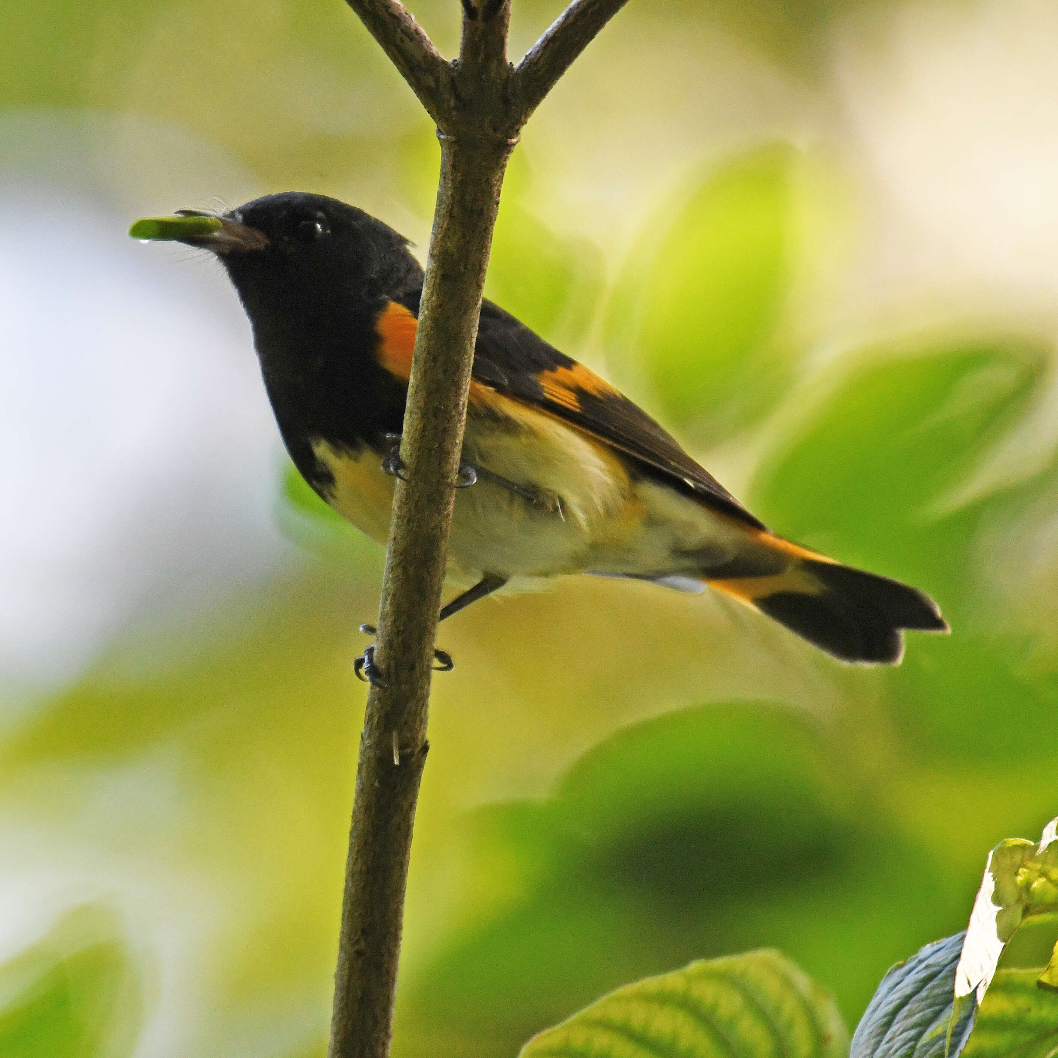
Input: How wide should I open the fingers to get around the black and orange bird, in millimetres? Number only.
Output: 41
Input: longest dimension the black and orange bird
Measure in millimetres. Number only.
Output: 124
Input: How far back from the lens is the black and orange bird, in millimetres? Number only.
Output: 248
